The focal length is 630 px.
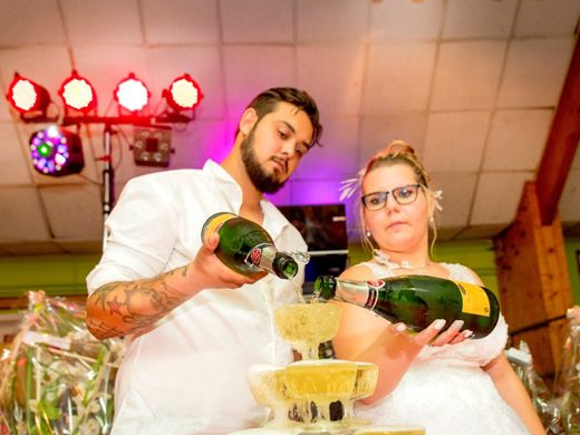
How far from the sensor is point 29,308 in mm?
2858

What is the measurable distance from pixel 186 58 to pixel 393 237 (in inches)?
134

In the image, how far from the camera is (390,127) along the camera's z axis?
201 inches

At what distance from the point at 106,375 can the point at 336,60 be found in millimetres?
2957

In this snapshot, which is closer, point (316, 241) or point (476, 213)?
point (316, 241)

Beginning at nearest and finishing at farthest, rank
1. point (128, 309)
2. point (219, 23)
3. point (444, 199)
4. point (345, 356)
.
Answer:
point (128, 309) < point (345, 356) < point (219, 23) < point (444, 199)

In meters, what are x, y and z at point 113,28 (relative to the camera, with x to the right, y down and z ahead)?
(-1.25, -1.34, 4.47)

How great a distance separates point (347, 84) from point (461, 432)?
3.74 meters

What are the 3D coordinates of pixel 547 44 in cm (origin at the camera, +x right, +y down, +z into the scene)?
(188, -127, 474)

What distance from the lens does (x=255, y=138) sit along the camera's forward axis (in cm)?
178

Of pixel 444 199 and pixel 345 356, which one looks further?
pixel 444 199

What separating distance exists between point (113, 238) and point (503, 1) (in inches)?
154

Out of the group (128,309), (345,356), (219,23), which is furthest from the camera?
(219,23)

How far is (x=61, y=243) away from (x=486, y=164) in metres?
3.82

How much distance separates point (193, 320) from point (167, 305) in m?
0.27

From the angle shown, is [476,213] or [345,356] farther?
[476,213]

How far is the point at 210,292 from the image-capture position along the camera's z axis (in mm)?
1507

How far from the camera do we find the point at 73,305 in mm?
2964

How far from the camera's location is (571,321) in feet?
10.2

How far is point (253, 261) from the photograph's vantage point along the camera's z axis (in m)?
0.99

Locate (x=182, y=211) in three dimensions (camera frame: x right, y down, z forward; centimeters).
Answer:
(-27, -2, 157)

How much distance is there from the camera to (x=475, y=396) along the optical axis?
149cm

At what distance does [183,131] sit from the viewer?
502cm
